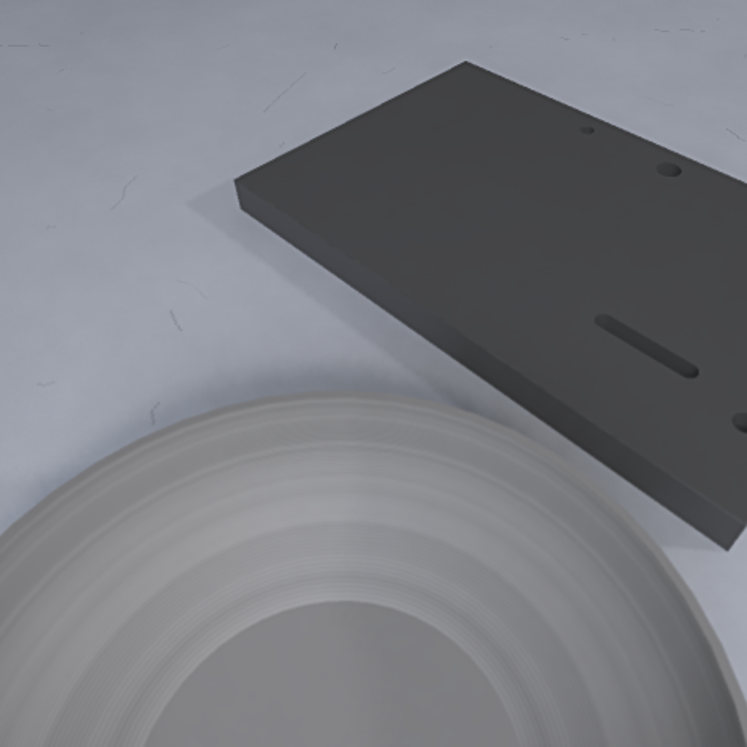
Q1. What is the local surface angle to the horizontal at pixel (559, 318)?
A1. 0 degrees

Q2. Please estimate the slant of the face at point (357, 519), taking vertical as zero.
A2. 54 degrees

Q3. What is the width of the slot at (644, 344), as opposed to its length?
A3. 0.6 centimeters

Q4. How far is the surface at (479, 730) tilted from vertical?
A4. 90 degrees

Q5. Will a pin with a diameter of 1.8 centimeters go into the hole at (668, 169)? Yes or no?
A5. no

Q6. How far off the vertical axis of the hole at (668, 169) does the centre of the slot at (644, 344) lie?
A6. 9.3 centimeters

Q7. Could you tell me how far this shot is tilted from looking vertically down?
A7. 41 degrees

